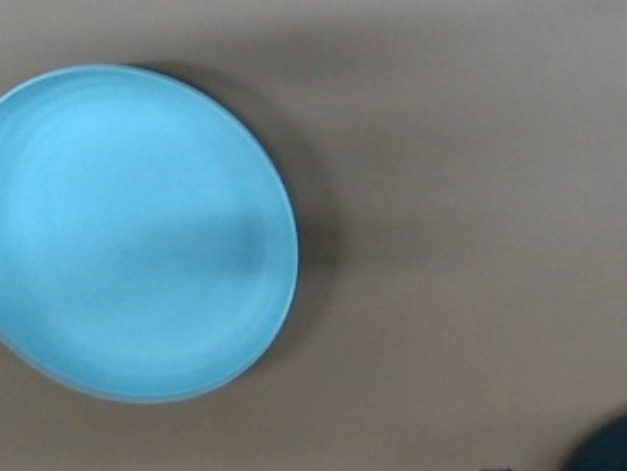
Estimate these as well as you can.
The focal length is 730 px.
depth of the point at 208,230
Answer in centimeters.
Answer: About 42.1 cm from the camera.
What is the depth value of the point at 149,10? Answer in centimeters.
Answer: About 38.1 cm.
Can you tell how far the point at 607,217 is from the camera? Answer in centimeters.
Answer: Its depth is about 39.3 cm.
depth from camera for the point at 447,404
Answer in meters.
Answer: Maybe 0.446 m.
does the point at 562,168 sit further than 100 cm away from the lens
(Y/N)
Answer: N
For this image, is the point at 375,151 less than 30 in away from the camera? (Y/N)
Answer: Y
